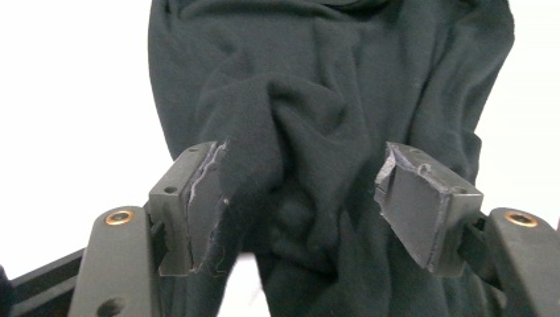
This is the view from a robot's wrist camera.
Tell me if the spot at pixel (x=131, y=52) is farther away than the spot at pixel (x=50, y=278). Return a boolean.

True

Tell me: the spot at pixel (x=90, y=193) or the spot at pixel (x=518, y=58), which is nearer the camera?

The spot at pixel (x=90, y=193)

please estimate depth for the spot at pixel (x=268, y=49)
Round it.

22 cm

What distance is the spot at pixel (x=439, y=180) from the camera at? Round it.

8 cm

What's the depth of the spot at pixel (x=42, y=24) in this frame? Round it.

24 cm

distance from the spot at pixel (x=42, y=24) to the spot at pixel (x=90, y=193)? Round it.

18 cm

